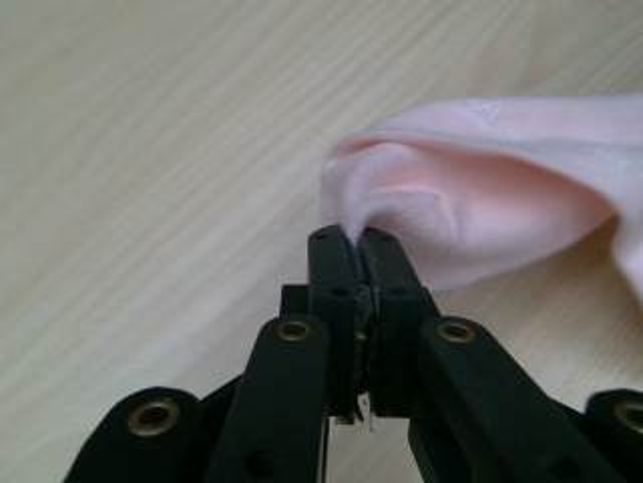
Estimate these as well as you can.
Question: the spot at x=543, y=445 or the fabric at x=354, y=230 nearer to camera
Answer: The spot at x=543, y=445.

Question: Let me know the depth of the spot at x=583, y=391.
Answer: 13.7 cm.

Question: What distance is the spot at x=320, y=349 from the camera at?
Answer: 6.6 cm.

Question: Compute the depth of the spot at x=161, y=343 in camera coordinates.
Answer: 15.5 cm.

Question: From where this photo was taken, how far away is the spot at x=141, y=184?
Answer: 18.1 cm.

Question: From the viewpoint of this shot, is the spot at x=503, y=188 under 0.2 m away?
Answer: Yes.

